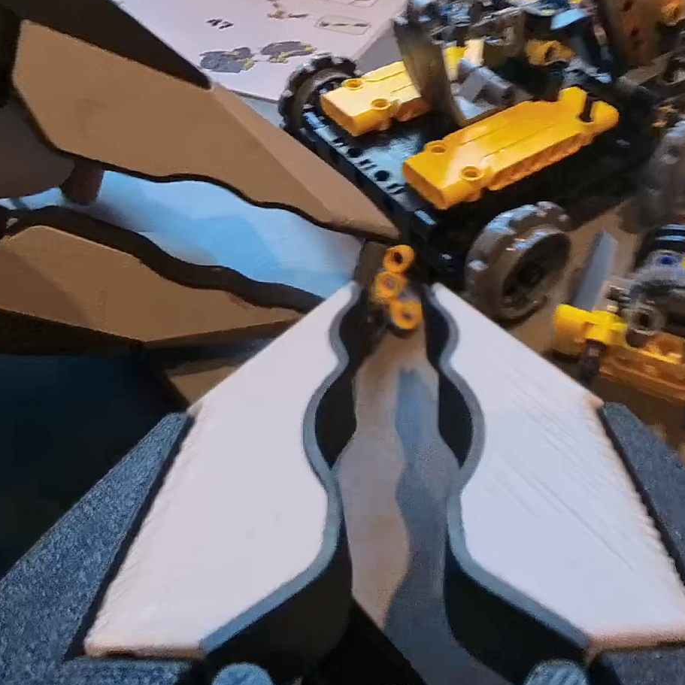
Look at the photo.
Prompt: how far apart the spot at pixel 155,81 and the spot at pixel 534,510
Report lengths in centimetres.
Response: 12.9

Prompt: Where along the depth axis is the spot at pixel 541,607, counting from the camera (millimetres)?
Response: 64

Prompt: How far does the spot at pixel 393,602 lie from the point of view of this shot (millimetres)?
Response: 143

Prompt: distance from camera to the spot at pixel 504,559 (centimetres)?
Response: 7.0

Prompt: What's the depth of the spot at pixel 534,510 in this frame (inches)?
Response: 3.0

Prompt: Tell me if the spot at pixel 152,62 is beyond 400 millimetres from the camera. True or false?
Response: False.

